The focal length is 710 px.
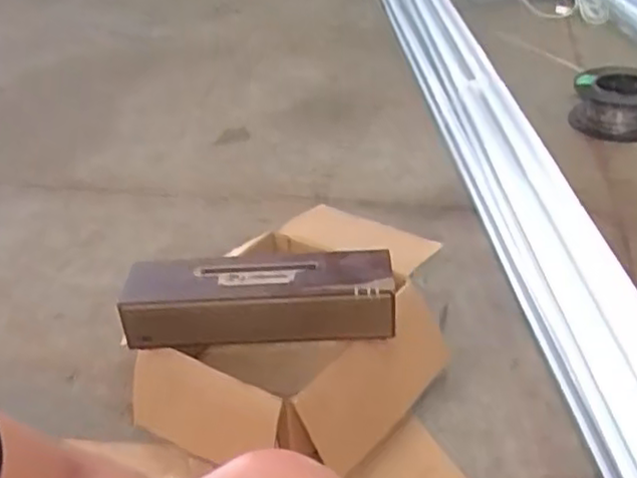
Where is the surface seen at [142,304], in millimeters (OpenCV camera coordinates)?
(-250, 94, 1014)

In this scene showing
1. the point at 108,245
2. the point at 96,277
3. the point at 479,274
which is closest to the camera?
the point at 479,274

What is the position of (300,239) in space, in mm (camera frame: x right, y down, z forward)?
(-33, 1, 1291)

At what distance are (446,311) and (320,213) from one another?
0.288 m

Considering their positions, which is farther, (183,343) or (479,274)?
(479,274)

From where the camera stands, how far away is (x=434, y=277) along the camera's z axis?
1.272 meters

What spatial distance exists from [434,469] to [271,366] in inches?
12.03

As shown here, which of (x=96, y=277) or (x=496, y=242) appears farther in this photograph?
(x=96, y=277)

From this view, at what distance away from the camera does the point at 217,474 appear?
46.0 cm

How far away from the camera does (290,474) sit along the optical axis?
449 millimetres

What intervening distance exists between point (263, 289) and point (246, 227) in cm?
56.4

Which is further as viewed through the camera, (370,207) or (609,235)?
(370,207)

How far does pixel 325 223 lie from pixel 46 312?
620 millimetres

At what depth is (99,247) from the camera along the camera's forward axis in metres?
1.704

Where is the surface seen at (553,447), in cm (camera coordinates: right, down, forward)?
(32.5, 28.8, 98.6)

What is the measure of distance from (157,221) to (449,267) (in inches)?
29.04

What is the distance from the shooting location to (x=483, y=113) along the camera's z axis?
5.845 ft

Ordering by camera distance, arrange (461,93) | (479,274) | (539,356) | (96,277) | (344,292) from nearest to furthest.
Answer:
(344,292) → (539,356) → (479,274) → (96,277) → (461,93)

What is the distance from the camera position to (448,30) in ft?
8.534

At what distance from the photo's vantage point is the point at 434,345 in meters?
1.029

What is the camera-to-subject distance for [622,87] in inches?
73.29

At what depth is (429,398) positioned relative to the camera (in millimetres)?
1100

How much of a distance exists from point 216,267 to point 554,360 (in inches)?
19.97
